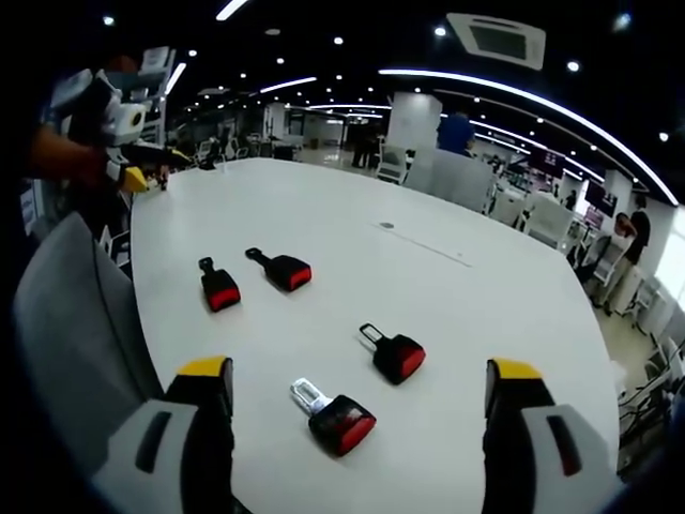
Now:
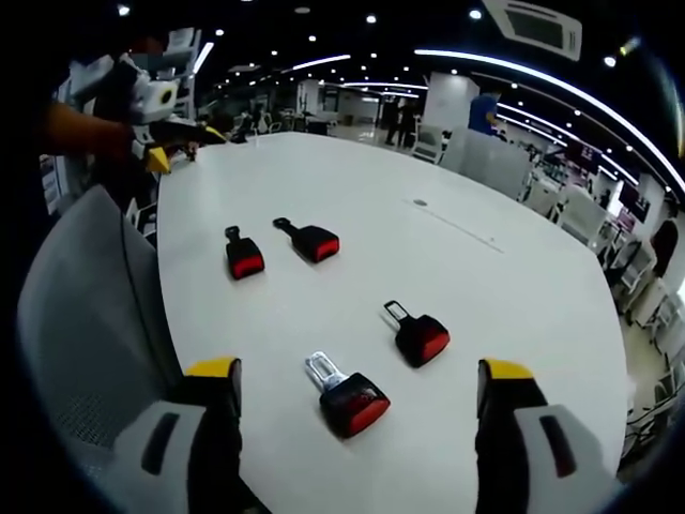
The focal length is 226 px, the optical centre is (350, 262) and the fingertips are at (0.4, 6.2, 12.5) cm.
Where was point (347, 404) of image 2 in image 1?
[335, 425]
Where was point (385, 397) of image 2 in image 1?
[371, 415]
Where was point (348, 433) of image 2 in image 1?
[339, 452]
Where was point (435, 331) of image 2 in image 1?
[410, 349]
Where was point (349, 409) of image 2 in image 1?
[338, 429]
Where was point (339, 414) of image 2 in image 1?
[329, 435]
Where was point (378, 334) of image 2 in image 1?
[356, 357]
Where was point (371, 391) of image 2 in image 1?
[357, 410]
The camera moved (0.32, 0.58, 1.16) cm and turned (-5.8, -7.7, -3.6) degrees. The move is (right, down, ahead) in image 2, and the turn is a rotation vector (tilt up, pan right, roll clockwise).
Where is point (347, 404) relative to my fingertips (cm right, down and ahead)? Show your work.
Same point in image 1: (335, 425)
Lens distortion: too large to triangulate
Depth ≈ 15.8 cm
Right of the camera ≈ -0.3 cm
Down from the camera ≈ 11.7 cm
Offset = (right, down, depth) - fingertips = (-0.3, 11.7, 15.8) - (0.4, 6.2, 12.5) = (-0.7, 5.5, 3.3) cm
Between the fingers? no
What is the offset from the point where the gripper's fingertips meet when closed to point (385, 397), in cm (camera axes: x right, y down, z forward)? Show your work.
Same point in image 1: (371, 415)
Lens distortion: too large to triangulate
Depth ≈ 16.8 cm
Right of the camera ≈ 3.0 cm
Down from the camera ≈ 11.7 cm
Offset = (right, down, depth) - fingertips = (3.0, 11.7, 16.8) - (0.4, 6.2, 12.5) = (2.6, 5.5, 4.3) cm
Between the fingers? no
